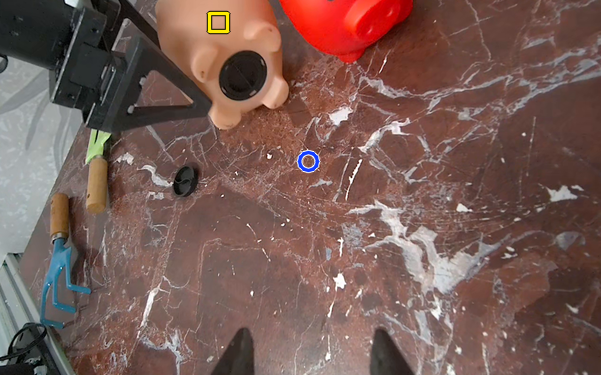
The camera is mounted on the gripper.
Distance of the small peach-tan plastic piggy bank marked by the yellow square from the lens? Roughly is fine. 25 cm
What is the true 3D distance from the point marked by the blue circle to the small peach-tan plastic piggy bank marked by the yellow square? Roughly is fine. 13 cm
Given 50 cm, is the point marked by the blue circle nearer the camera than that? yes
